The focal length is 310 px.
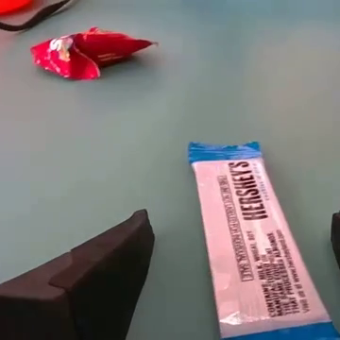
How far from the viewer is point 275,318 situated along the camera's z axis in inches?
3.19

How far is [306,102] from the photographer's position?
6.28 inches

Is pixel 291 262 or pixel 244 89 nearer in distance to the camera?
pixel 291 262

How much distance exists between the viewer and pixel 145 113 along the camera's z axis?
6.36 inches

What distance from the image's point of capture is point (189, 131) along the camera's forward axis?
0.149 m

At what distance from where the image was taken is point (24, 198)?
0.129 metres

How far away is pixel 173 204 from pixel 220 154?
3.0 cm

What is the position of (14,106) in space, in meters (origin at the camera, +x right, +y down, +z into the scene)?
(-0.080, -0.033, 0.173)

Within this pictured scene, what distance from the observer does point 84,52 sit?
0.580 feet

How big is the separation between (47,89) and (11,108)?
0.022 m

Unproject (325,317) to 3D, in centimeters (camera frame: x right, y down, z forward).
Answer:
(4.3, 4.1, 7.9)

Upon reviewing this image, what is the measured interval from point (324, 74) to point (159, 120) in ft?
0.351

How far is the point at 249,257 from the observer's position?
0.095 m

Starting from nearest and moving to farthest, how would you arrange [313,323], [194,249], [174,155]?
[313,323] < [194,249] < [174,155]

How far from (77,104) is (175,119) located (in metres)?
0.054

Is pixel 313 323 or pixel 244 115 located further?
pixel 244 115

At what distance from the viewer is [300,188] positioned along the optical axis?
12.1 cm
